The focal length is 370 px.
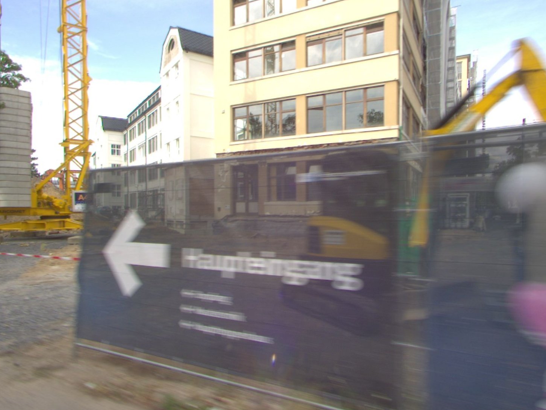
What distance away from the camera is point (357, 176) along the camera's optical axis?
261 cm

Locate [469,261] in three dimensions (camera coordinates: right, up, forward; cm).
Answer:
(119, -33, 219)

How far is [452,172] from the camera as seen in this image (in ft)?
7.49

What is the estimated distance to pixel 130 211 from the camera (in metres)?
3.67

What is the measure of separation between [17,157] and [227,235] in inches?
694

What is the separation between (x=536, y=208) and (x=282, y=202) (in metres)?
1.64

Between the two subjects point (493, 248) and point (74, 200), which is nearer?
point (493, 248)

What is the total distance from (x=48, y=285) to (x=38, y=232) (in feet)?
47.5

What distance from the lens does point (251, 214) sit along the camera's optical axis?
120 inches

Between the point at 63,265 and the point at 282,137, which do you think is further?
the point at 282,137

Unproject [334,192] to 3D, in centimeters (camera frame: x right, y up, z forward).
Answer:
(45, 9, 268)

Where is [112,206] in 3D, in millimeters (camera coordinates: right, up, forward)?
(-1653, -15, 3865)

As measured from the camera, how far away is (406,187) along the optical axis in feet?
7.95

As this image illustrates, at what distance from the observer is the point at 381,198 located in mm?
2522

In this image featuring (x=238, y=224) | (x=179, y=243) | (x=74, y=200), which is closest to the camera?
(x=238, y=224)

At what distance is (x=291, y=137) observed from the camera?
81.2ft

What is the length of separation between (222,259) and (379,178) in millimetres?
1449

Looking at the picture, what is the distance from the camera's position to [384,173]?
2.50m

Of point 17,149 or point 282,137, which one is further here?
point 282,137

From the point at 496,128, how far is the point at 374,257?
1056 mm

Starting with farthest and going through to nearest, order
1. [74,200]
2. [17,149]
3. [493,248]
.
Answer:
1. [74,200]
2. [17,149]
3. [493,248]

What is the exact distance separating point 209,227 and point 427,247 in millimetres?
1783

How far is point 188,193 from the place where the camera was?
339cm
